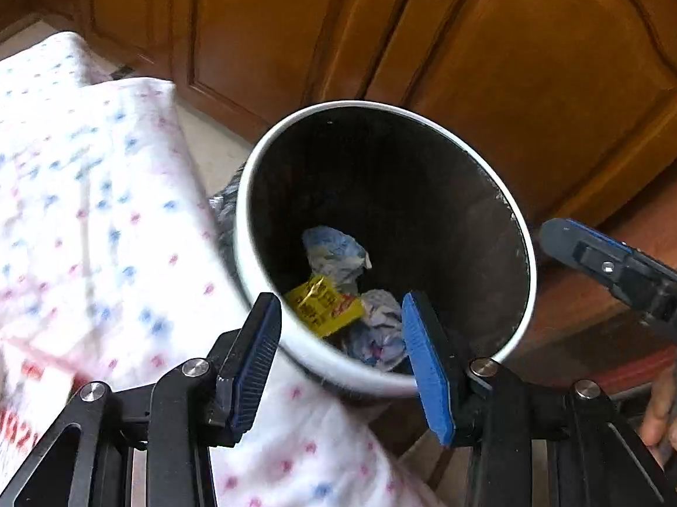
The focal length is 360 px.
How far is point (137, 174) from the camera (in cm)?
20.1
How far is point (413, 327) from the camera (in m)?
0.102
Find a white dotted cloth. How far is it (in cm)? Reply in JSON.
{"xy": [51, 199], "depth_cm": 17.5}
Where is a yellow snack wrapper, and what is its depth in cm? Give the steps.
Pixel: (322, 304)
Opposite edges: (308, 279), (343, 328)
Size in the image = √((343 - 308)² + (328 - 279)²) = 60 px
Actual size ≈ 4.4 cm
Distance = focal length × actual size / size in the image = 360 × 4.4 / 60 = 26.4 cm
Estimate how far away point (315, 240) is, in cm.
32.5
